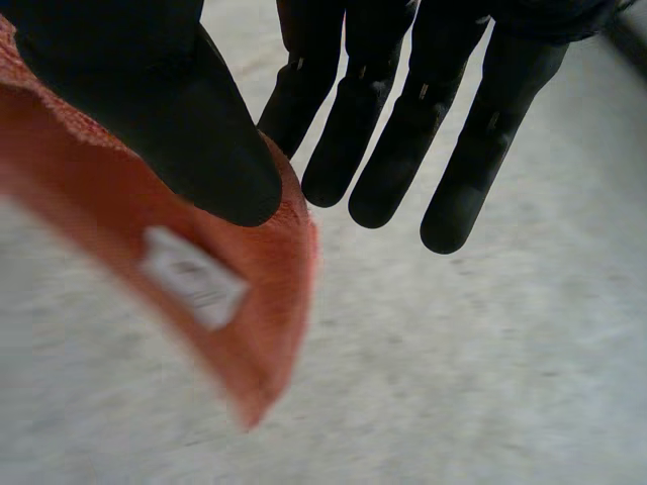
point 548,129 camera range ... 89cm
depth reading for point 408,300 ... 63cm
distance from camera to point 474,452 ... 59cm
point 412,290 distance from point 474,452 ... 25cm
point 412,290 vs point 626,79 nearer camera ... point 412,290
